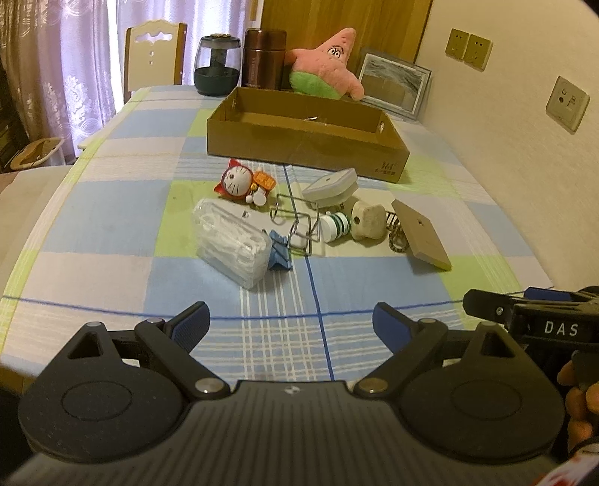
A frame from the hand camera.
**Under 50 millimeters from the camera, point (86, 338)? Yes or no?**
no

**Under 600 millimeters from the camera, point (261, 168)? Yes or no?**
yes

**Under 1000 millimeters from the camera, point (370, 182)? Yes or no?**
yes

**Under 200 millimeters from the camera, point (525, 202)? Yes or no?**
no

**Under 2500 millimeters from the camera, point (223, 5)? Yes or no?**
yes

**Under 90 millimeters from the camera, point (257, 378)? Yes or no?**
no

